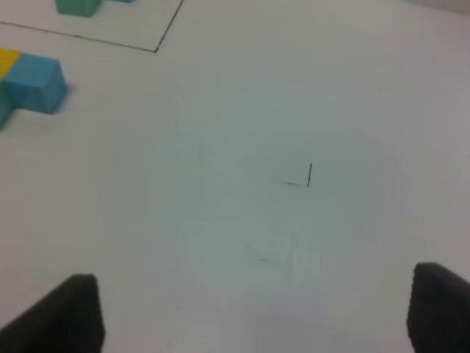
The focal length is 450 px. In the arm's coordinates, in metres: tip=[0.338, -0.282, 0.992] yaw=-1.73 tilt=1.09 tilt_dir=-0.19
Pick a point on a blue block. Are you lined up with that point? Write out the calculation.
Blue block: at (36, 82)
Spot straight below the gripper: below the picture
Offset right in the picture ≈ -0.175 m
Offset up in the picture ≈ 0.297 m
Picture right, in the arm's axes = (cos(yaw), sin(yaw)) = (cos(-1.73), sin(-1.73)) = (-0.159, -0.987)
Picture up, in the arm's axes = (-sin(yaw), cos(yaw)) = (0.987, -0.159)
Move = offset right * picture right + offset up * picture up = -0.175 * (-0.159, -0.987) + 0.297 * (0.987, -0.159) = (0.321, 0.126) m
Target = tip + move = (0.338, -0.282) + (0.321, 0.126) = (0.659, -0.156) m
Distance to move = sqrt(0.321^2 + 0.126^2) = 0.345 m
Lined up (within 0.02 m)? 0.345 >= 0.02, so no
